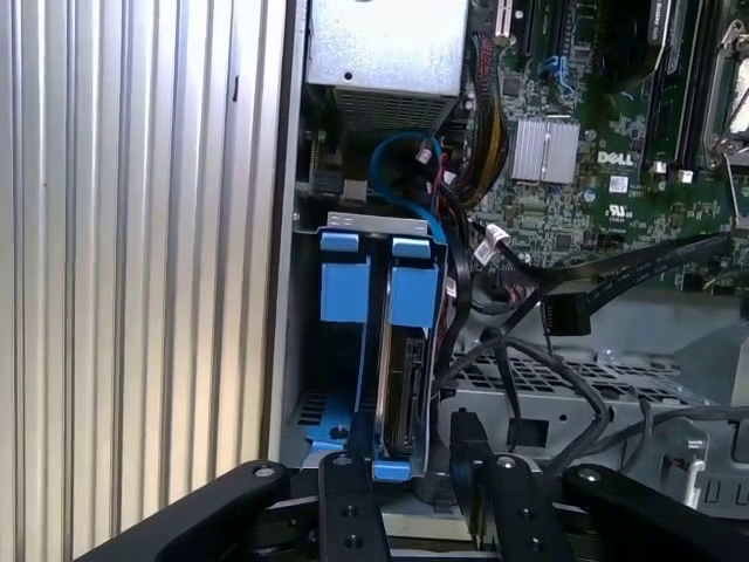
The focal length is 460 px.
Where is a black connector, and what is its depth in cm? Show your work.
Location: (565, 309)
Endpoints: (544, 316), (589, 313)
Apparent size = sqrt((589 - 544)^2 + (316 - 313)^2) = 45 px
Physical size: about 1.4 cm
Distance = focal length * physical size / apparent size = 460 * 1.4 / 45 = 14.3 cm
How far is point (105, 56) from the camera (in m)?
0.336
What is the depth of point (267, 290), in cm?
36.1
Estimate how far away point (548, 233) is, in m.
0.337
